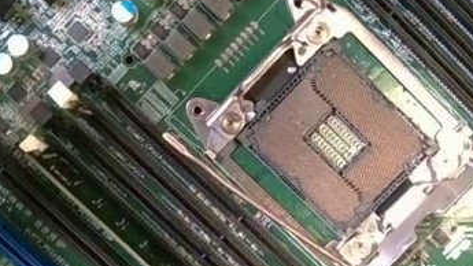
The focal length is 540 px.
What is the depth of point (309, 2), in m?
0.206
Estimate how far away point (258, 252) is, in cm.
21.4
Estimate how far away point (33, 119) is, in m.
0.210
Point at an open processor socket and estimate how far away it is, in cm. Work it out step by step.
Location: (337, 140)
Edges: (260, 64), (423, 219)
Apparent span = √((423 − 260)² + (219 − 64)²) = 225 px
True span ≈ 8.5 cm
Depth = focal length × true span / apparent span = 540 × 8.5 / 225 = 20.4 cm
